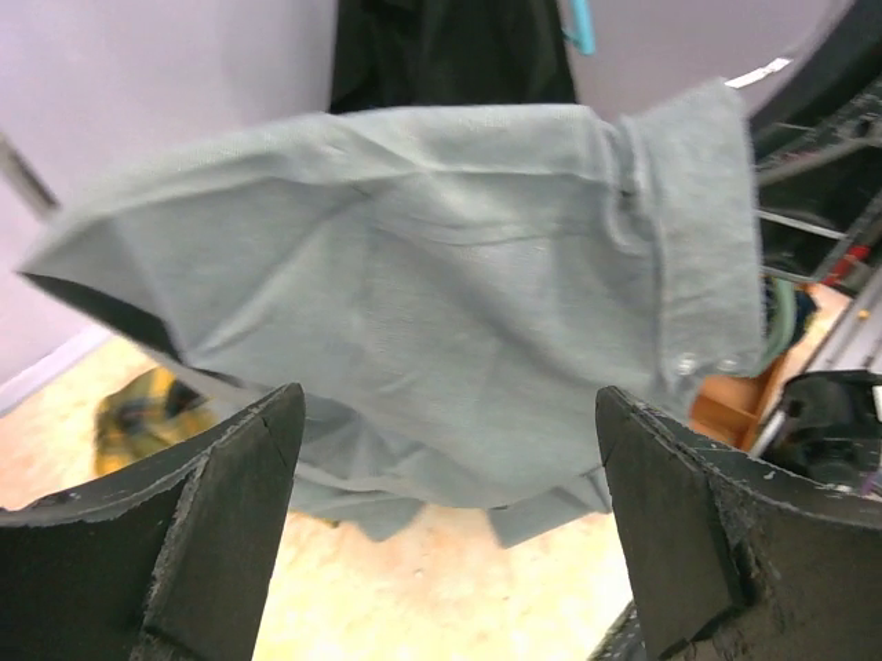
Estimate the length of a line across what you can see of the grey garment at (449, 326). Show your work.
Actual span ≈ 25.2 cm
Edges: (175, 349), (759, 301)
Span in the image = sqrt((759 - 175)^2 + (349 - 301)^2) = 586 px
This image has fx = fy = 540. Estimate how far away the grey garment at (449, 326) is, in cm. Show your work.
Depth = focal length * actual span / span in the image = 540 * 25.2 / 586 = 23.2 cm
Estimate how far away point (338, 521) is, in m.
0.575
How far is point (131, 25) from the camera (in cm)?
60.1
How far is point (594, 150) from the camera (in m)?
0.190
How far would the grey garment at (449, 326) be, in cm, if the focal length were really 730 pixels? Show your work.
Depth = focal length * actual span / span in the image = 730 * 25.2 / 586 = 31.4 cm
